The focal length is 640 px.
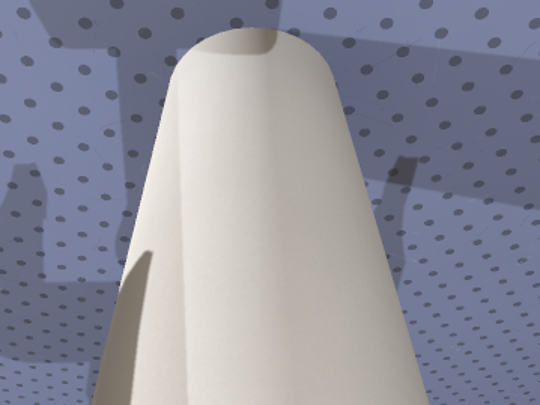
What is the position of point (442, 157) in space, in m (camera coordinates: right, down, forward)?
(0.054, -0.014, 0.203)

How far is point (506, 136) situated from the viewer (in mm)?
196

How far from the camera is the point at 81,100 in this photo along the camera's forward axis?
0.18 meters

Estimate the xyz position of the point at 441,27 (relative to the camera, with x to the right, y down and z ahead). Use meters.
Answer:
(0.044, -0.044, 0.166)

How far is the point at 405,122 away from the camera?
0.625 feet

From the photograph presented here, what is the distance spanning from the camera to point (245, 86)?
0.14 meters

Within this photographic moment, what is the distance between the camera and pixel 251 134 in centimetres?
13.3

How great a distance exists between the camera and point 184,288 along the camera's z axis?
0.355ft

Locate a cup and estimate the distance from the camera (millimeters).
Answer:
[257,347], 97 millimeters

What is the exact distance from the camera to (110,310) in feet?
0.88

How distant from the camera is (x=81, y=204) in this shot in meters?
0.21
